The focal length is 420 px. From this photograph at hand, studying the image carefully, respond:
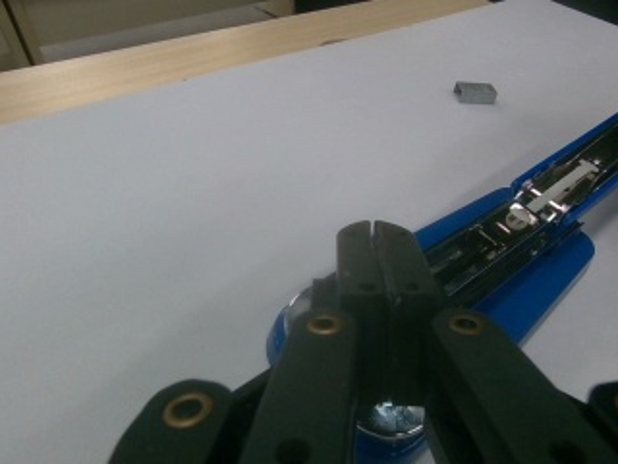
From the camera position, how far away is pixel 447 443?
67mm

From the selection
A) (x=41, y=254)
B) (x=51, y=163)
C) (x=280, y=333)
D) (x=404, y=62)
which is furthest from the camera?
(x=404, y=62)

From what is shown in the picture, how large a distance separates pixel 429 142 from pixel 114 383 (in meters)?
0.183

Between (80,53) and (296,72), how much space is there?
3.999 feet

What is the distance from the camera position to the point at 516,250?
0.440 ft

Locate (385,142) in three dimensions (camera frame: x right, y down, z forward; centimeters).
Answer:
(4.1, -4.8, 22.1)

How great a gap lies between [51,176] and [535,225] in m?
0.193

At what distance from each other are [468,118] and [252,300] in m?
0.175

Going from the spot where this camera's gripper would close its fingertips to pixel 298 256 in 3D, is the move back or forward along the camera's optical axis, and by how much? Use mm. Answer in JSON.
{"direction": "forward", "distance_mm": 50}

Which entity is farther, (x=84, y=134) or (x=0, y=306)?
(x=84, y=134)

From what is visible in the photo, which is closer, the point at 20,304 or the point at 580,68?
the point at 20,304

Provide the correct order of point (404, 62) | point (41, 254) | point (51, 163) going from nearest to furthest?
point (41, 254), point (51, 163), point (404, 62)

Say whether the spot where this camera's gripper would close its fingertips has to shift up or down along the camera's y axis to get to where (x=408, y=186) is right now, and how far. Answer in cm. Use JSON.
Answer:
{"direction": "up", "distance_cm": 2.9}

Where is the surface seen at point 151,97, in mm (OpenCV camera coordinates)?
(-85, -73, 231)

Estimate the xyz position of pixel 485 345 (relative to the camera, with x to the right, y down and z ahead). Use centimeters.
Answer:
(2.8, 1.8, 6.5)

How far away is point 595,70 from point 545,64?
0.042m

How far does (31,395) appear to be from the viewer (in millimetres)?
121

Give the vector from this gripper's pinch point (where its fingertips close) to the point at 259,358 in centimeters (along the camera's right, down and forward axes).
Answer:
(-3.1, 3.2, 2.0)

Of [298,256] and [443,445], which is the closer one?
[443,445]

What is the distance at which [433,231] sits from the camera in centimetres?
15.3

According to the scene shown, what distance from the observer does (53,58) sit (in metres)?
1.174

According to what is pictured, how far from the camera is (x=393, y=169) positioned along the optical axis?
0.672ft

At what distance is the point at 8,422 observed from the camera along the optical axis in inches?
4.56

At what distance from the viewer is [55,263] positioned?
0.152m

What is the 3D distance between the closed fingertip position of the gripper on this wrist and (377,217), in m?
0.071

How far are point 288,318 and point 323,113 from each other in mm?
155

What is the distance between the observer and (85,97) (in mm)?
266
